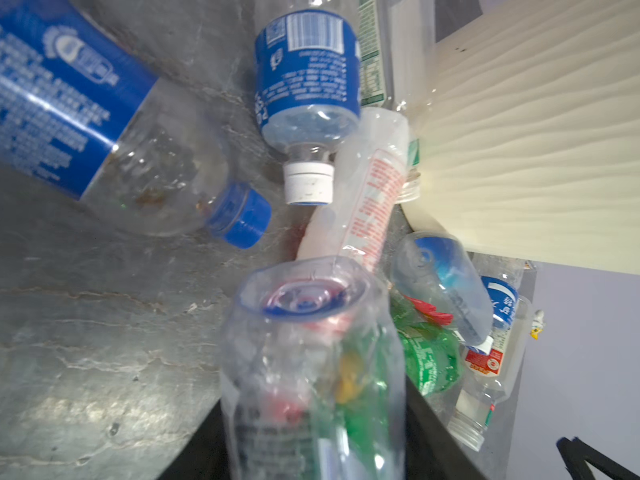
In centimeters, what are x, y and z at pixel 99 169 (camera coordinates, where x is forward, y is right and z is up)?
(9.0, -7.5, 2.2)

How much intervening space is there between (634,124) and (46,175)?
0.271m

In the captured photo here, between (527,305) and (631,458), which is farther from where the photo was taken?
(631,458)

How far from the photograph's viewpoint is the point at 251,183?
18.0 cm

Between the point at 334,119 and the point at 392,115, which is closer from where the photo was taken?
the point at 334,119

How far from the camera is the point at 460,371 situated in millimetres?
270

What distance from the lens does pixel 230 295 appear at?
17.4 centimetres

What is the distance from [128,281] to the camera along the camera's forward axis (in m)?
0.138

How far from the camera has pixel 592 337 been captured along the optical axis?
611 mm

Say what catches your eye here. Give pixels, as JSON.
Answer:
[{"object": "clear plastic bottle", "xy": [309, 357]}]

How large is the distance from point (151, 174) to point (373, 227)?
12.4 centimetres

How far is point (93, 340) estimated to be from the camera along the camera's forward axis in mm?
130

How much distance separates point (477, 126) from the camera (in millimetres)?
208

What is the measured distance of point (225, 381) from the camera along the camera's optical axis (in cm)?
6.8

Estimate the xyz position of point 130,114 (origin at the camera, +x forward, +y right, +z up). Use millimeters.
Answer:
(89, -64, 39)

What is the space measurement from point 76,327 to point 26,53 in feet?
0.352

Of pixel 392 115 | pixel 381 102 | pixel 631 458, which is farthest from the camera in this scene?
pixel 631 458

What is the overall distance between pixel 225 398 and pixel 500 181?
0.740 feet
